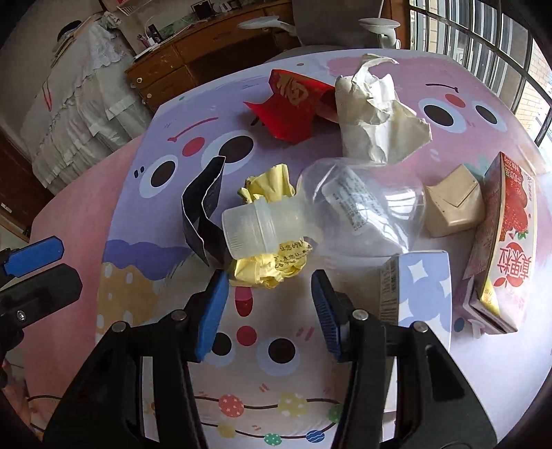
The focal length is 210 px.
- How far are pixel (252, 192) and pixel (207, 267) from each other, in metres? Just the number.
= 0.073
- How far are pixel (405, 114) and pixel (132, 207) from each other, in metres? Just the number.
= 0.297
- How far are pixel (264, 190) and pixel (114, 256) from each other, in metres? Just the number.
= 0.205
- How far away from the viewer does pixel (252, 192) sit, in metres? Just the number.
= 0.132
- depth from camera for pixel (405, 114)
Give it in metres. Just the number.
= 0.115
